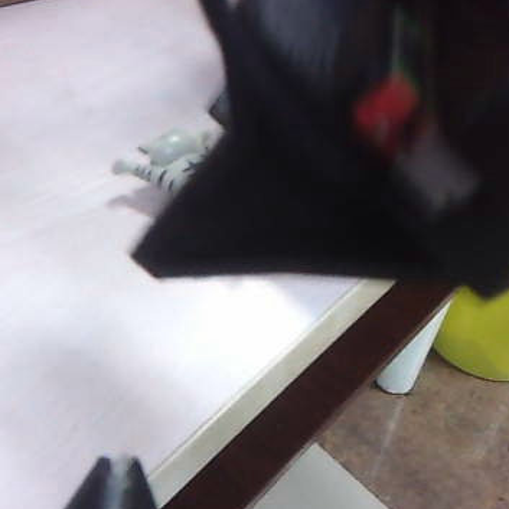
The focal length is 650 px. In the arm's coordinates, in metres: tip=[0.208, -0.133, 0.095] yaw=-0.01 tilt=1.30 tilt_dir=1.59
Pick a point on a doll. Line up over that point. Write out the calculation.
Doll: pixel (170, 159)
Spot straight below the gripper: below the picture
Offset right in the picture ≈ -0.002 m
Offset up in the picture ≈ 0.137 m
Picture right, in the arm's axes = (cos(yaw), sin(yaw)) = (cos(-0.01), sin(-0.01)) = (1.000, -0.010)
Picture up, in the arm's axes = (-sin(yaw), cos(yaw)) = (0.010, 1.000)
Move = offset right × picture right + offset up × picture up = -0.002 × (1.000, -0.010) + 0.137 × (0.010, 1.000) = (-0.001, 0.137) m
Goal = tip + move = (0.208, -0.133) + (-0.001, 0.137) = (0.207, 0.004) m
Distance to move = √((-0.001)² + 0.137²) = 0.137 m
Lined up before the move (within 0.02 m)? 0.137 ≥ 0.02, so no
